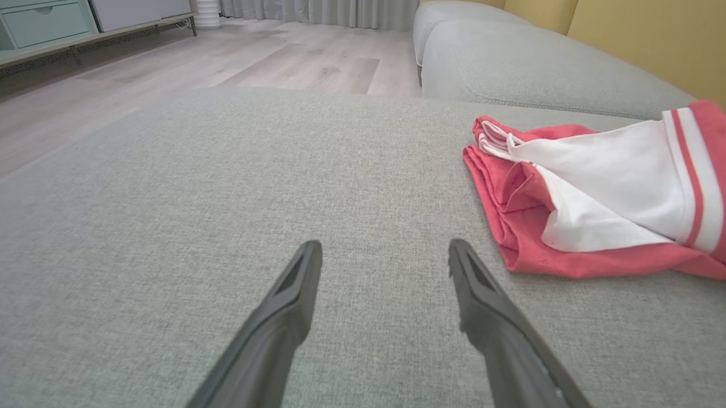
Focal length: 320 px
the spot at column 381, row 86 vs the spot at column 704, row 387, which is further away The spot at column 381, row 86
The spot at column 381, row 86 is how far from the spot at column 618, row 8? 1.025 meters
Compute the depth of the spot at column 187, row 222 in camera coordinates. 0.203 meters
How far does the camera sit from the spot at column 618, row 8? 1.028 meters
Checking: how far is the spot at column 554, row 254 from my camera right now? 0.166 meters
Tell me how far into the scene the spot at column 92, row 244 sits, measured from the camera. 0.190 meters
Tell me the distance from the camera to the spot at column 247, row 265. 0.177 meters
Between the spot at column 187, row 222 and the spot at column 92, row 244, how far is it? 0.052 meters
